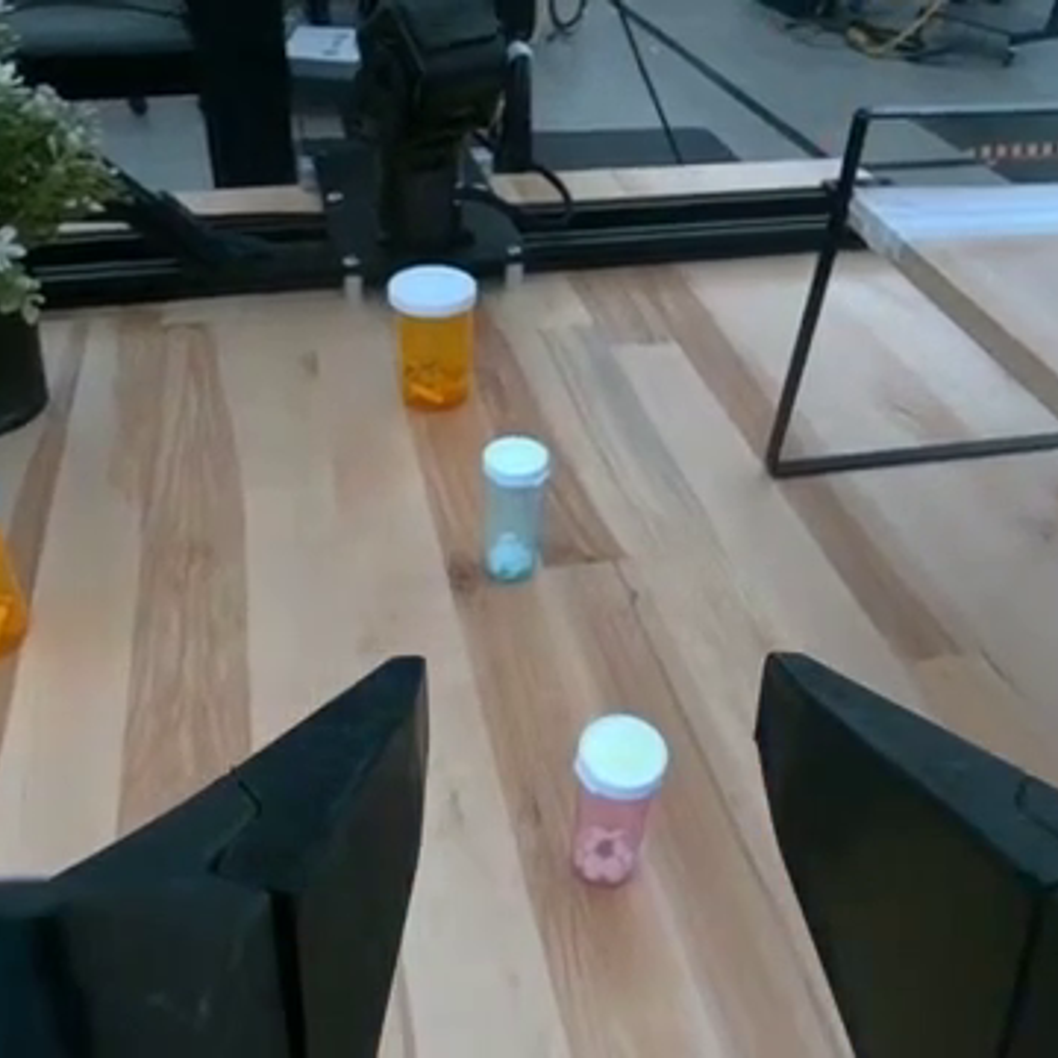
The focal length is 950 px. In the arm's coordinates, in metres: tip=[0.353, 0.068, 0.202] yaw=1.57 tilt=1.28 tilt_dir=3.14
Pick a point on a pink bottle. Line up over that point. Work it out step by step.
Pink bottle: pixel (618, 800)
Spot straight below the gripper: below the picture
Gap right in the picture ≈ 0.020 m
Gap up in the picture ≈ 0.097 m
Picture right, in the arm's axes = (cos(yaw), sin(yaw)) = (cos(1.57), sin(1.57)) = (0.001, 1.000)
Picture up, in the arm's axes = (-sin(yaw), cos(yaw)) = (-1.000, 0.001)
Move = gap right × picture right + gap up × picture up = 0.020 × (0.001, 1.000) + 0.097 × (-1.000, 0.001) = (-0.097, 0.020) m
Goal = tip + move = (0.353, 0.068) + (-0.097, 0.020) = (0.256, 0.088) m
Length of the move = √((-0.097)² + 0.020²) = 0.099 m
Lined up to begin with (within 0.02 m)? 0.099 ≥ 0.02, so no
